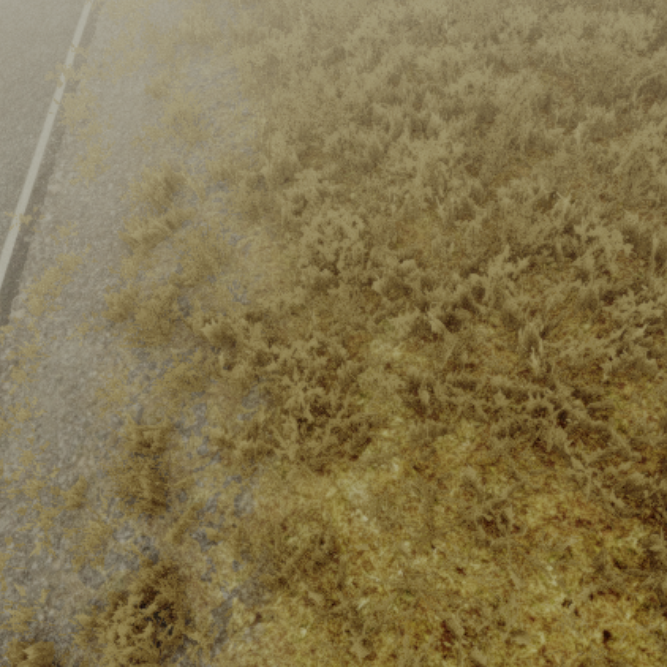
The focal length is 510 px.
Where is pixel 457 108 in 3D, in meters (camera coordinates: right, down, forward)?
(1.41, -2.62, 6.32)

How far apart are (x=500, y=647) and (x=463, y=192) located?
13.3 ft

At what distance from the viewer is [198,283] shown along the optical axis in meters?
5.83

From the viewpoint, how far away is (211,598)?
4.03 m

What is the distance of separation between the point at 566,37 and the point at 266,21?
4.51 m

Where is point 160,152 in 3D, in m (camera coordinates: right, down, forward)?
(-2.56, -2.62, 7.30)

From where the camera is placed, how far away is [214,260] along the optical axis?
17.8ft

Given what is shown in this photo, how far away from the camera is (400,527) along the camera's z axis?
418cm

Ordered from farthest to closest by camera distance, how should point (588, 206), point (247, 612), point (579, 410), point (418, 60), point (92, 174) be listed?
point (92, 174) > point (418, 60) > point (588, 206) > point (579, 410) > point (247, 612)

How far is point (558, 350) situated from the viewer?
4671mm

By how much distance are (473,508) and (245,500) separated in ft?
6.39

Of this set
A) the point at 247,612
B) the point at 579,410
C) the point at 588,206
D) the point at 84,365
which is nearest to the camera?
the point at 247,612

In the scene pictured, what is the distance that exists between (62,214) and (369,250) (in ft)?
15.7

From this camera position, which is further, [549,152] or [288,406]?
[549,152]

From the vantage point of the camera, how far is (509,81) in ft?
20.1

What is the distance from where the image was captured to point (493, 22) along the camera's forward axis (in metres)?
6.63

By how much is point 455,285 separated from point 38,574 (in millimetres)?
4848

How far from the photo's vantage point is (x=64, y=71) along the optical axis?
28.7 feet

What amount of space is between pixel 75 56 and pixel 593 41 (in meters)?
8.46

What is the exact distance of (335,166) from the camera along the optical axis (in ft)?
20.4

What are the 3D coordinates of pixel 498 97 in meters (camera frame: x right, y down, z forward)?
(1.70, -2.47, 5.73)

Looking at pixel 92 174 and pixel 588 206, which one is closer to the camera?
pixel 588 206

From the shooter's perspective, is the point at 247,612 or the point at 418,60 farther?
the point at 418,60
